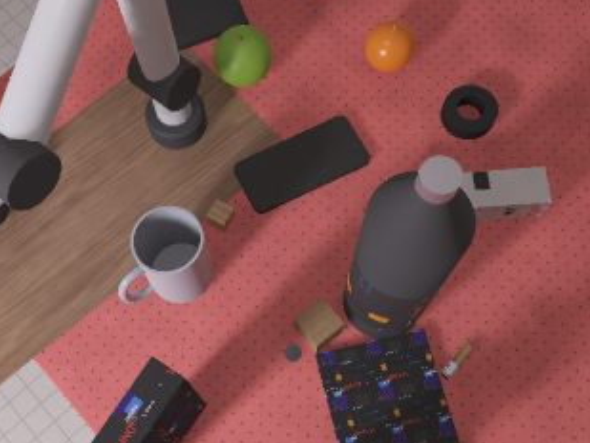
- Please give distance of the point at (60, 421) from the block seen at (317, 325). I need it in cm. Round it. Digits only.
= 105
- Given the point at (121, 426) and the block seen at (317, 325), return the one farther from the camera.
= block seen at (317, 325)
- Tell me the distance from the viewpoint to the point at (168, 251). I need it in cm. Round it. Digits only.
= 80
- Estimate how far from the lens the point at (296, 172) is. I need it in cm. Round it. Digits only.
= 83
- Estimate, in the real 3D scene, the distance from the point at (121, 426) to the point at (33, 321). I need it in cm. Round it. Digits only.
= 27
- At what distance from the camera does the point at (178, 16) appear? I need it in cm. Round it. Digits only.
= 92
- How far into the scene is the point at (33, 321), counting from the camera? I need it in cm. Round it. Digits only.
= 76
